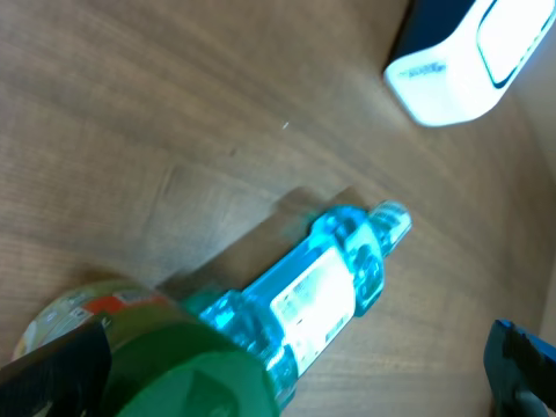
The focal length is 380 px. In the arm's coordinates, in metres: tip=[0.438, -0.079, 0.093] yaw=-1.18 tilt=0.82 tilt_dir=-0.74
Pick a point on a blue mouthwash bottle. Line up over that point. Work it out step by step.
Blue mouthwash bottle: at (283, 319)
Going straight down, the gripper lands at: (131, 257)
Offset right in the image ≈ 0.065 m
Offset up in the image ≈ -0.039 m
Image right, in the arm's axes = (cos(yaw), sin(yaw)) = (cos(-1.18), sin(-1.18)) = (0.381, -0.925)
Image up, in the arm's axes = (-sin(yaw), cos(yaw)) = (0.925, 0.381)
Move = offset right × image right + offset up × image up = 0.065 × (0.381, -0.925) + (-0.039) × (0.925, 0.381) = (-0.011, -0.075) m
Goal = tip + move = (0.438, -0.079) + (-0.011, -0.075) = (0.427, -0.154) m
Distance to move = √((-0.011)² + (-0.075)²) = 0.076 m
Lined up already (within 0.02 m)? 0.076 ≥ 0.02, so no
